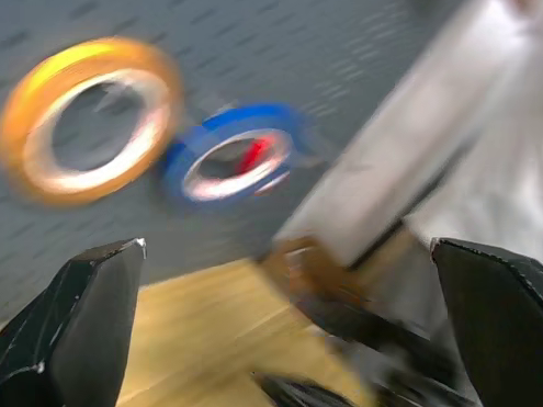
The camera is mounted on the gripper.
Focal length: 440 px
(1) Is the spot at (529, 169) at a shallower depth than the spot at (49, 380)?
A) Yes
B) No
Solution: B)
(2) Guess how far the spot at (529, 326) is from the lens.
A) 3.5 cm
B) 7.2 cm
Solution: B)
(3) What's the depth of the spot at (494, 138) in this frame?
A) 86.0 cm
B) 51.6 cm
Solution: A)
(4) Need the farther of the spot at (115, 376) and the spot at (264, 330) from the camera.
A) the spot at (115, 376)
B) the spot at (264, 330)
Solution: B)
